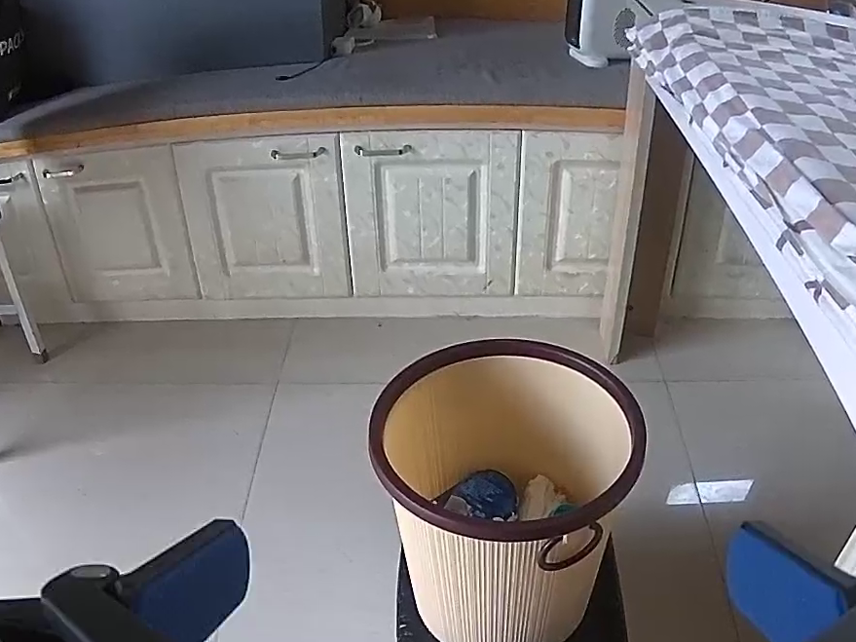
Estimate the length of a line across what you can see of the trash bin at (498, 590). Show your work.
Actual size ≈ 32.1 cm
Edge pixels: (431, 631), (544, 343)
Size in the image = √((544 − 431)² + (631 − 343)²) = 309 px
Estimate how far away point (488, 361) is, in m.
0.728
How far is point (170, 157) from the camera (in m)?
1.307
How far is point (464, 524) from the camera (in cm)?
54.7
